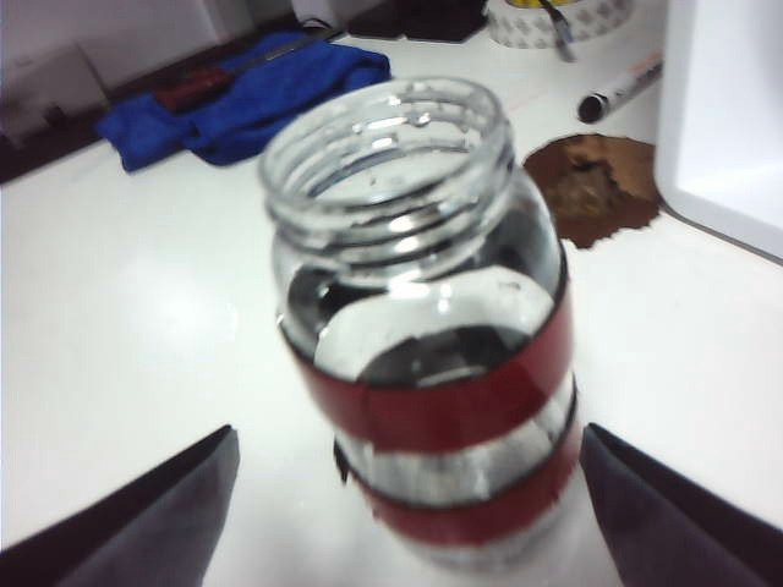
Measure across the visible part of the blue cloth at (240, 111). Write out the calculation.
Actual span ≈ 22.7 cm
Edge pixels: (118, 150), (388, 65)
Span in the image = √((388 − 118)² + (150 − 65)²) = 283 px
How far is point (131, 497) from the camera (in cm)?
8.0
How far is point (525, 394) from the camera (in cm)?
10.8
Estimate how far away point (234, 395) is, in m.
0.24
